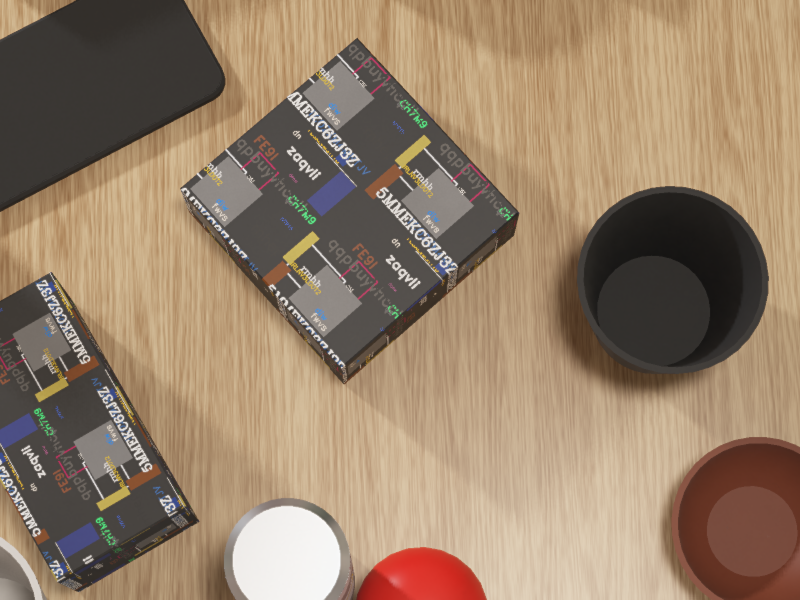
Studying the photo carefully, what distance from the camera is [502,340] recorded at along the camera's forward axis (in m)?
1.082

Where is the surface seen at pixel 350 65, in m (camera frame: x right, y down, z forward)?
(-0.024, -0.112, 1.057)

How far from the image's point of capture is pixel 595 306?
1.070 meters

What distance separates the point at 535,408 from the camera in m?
1.075

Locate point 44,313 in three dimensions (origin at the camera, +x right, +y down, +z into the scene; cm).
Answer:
(-16.2, 0.6, 101.0)

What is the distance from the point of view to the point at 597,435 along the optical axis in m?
1.073

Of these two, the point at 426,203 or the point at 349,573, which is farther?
the point at 426,203

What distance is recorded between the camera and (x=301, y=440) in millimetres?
1072

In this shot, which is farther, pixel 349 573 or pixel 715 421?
pixel 715 421

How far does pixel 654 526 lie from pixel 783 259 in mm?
147

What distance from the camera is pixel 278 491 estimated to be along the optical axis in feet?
3.500

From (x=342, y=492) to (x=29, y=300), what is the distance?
0.178 m

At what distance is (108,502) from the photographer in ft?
3.259

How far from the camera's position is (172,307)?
3.558ft

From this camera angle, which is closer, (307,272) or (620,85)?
(307,272)

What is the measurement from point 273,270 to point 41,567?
7.16 inches

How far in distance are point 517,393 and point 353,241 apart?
0.372 feet
